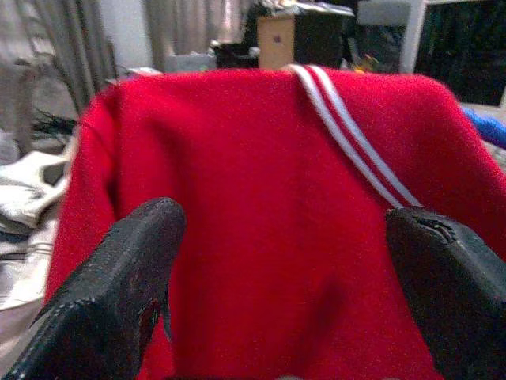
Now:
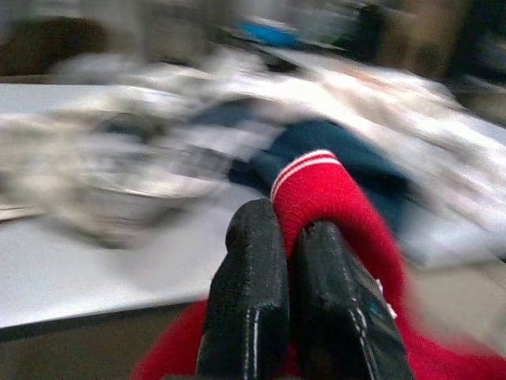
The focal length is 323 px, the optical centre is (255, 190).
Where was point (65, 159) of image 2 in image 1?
out of view
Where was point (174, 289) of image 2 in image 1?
out of view
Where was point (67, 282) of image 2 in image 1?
out of view
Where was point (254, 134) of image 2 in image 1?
hidden
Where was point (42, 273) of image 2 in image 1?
out of view
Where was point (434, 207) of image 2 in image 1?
hidden
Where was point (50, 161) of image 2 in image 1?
out of view
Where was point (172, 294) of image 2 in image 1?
out of view
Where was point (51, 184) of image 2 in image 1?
out of view
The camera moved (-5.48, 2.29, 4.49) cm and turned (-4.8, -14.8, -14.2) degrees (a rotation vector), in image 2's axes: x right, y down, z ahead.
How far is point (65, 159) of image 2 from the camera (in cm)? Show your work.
Match in image 1: out of view, so can't triangulate
Depth ≈ 36.1 cm
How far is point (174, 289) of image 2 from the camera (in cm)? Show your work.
Match in image 1: out of view, so can't triangulate
Depth ≈ 28.1 cm
